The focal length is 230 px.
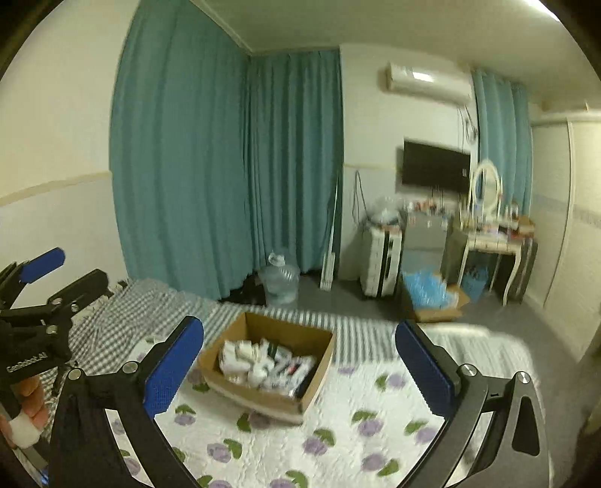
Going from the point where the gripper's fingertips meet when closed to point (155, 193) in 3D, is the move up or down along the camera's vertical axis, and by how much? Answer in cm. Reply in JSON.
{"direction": "up", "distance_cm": 34.4}

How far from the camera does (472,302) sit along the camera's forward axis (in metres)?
1.71

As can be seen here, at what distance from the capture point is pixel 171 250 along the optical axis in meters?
1.19

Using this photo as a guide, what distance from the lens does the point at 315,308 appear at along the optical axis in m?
1.92

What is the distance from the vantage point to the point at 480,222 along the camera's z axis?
1666mm

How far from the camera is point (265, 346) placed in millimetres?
492

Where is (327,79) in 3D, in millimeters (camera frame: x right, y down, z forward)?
(266, -1676, 1781)

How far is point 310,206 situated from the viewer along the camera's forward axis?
2236 millimetres

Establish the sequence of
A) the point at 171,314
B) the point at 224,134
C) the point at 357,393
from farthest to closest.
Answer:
the point at 224,134, the point at 171,314, the point at 357,393

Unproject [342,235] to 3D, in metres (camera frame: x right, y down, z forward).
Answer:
(0.417, -0.161, 2.233)

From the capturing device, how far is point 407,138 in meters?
1.80

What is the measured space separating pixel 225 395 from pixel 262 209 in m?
2.06

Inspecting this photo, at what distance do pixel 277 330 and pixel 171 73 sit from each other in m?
1.44

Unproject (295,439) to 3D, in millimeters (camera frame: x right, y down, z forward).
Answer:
(-8, 350, 330)

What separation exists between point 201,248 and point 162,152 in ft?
2.35

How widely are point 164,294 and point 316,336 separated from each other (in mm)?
608

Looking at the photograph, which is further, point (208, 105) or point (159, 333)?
point (208, 105)

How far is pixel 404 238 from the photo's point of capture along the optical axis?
68.35 inches

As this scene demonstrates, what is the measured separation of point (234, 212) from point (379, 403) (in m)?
1.87

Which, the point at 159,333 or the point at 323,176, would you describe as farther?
the point at 323,176

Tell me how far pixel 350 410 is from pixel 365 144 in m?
2.08

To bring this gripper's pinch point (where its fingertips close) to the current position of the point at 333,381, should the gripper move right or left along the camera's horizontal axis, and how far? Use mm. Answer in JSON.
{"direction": "right", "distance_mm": 72}

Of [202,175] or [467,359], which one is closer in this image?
[467,359]

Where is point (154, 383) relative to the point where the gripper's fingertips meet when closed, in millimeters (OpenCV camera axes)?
(-52, 10, -70)

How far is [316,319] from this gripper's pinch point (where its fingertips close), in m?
0.54

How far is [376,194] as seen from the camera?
6.664 ft

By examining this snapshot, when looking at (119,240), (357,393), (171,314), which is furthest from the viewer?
(119,240)
